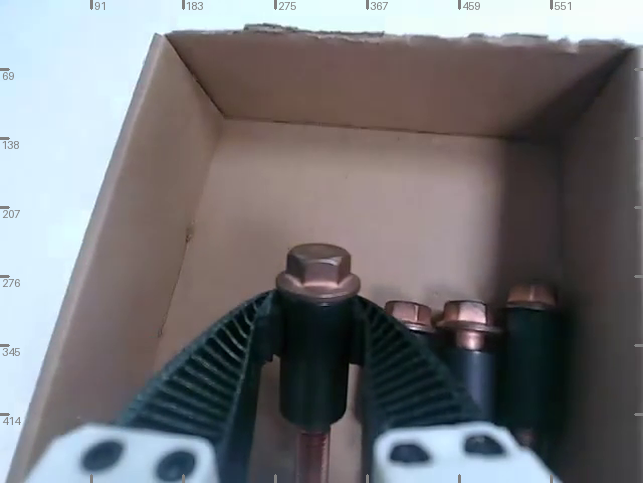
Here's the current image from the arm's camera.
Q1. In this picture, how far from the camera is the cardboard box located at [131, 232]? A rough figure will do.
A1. 15 centimeters

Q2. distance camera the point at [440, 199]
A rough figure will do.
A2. 18 centimeters

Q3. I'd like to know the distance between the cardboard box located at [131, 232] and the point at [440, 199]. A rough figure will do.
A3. 11 centimeters

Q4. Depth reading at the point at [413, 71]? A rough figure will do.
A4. 15 centimeters

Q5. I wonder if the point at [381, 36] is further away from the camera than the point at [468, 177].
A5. no

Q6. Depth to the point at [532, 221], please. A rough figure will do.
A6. 17 centimeters

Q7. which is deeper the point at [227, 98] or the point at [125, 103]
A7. the point at [125, 103]

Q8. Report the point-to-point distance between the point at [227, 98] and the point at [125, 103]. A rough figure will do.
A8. 7 centimeters

